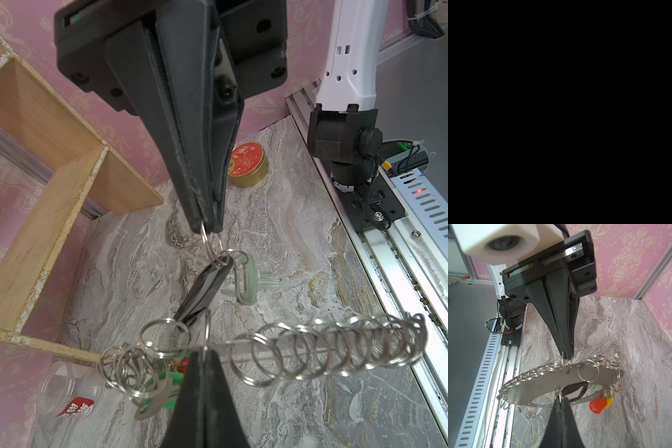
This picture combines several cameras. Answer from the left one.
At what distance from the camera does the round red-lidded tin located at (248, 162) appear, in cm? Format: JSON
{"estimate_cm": 56.6}
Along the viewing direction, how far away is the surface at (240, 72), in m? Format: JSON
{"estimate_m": 0.130}
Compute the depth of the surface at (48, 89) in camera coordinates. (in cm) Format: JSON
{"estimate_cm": 44.5}
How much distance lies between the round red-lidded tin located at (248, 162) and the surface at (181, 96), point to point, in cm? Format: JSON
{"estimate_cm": 48.7}
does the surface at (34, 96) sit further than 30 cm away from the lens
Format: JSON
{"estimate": true}
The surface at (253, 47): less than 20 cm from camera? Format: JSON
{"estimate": true}
